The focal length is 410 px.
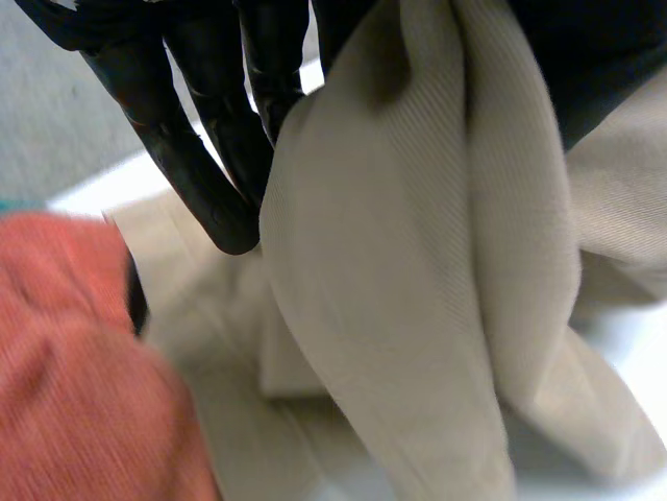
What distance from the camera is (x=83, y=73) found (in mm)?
504

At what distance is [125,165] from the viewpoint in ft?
1.857

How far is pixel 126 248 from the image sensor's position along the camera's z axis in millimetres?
266

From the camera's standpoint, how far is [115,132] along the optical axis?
54.9 cm

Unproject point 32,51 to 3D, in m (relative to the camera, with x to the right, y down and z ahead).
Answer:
(-0.349, -0.234, 0.469)

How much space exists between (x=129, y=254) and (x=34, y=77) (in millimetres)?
368

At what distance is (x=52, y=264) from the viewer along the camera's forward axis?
0.220 meters

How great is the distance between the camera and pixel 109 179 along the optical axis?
0.545 meters

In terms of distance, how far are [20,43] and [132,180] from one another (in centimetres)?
18.4

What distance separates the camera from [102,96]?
1.722 feet

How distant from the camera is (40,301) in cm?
19.9

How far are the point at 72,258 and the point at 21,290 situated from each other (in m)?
0.034

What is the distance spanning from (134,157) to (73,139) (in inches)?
2.97

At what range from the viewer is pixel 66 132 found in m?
0.517

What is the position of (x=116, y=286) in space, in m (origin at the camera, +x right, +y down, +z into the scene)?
(-0.124, 0.018, 0.230)

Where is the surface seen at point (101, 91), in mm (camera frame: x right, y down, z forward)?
(-300, -209, 522)

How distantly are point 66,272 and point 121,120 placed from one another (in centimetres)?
40.5
